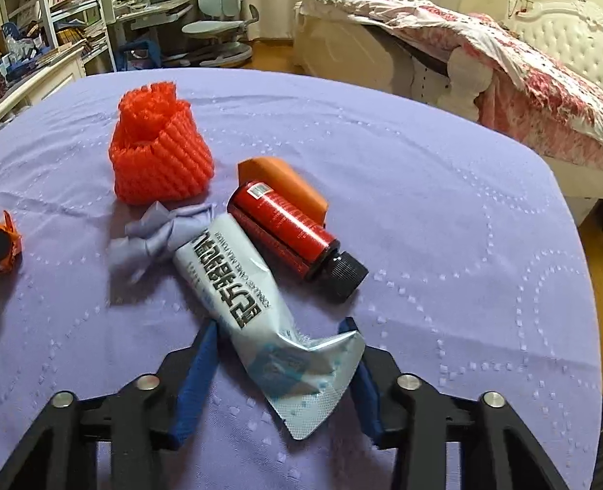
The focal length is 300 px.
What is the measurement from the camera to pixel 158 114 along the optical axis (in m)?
0.131

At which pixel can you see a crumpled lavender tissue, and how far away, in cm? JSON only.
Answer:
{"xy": [155, 239], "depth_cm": 12.7}

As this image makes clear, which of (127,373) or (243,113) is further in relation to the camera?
(243,113)

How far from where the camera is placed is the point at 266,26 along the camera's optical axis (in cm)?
219.2

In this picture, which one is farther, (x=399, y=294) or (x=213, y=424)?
(x=399, y=294)

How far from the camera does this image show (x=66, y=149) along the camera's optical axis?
8.52 inches

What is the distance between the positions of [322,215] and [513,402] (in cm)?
13.6

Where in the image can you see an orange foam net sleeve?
[157, 152]

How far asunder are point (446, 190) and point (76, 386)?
9.68 inches

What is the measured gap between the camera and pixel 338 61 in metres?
1.153

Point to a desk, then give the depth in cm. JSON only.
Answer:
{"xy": [448, 209], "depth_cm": 17.8}

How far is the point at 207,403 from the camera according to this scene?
0.102m

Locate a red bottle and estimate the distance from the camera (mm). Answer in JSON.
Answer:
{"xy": [289, 234], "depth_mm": 129}

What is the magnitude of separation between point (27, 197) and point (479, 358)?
0.335m

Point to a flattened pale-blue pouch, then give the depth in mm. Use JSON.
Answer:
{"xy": [259, 317], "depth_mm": 105}

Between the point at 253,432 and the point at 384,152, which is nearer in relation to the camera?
the point at 253,432

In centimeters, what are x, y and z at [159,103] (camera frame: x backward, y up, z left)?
(-13.3, 7.6, 7.4)

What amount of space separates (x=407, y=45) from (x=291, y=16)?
2231mm

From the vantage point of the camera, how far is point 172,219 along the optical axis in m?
0.134

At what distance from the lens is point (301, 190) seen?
148mm

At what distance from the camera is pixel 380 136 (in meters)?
0.230

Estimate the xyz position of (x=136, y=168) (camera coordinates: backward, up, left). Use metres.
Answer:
(-0.131, 0.039, 0.083)
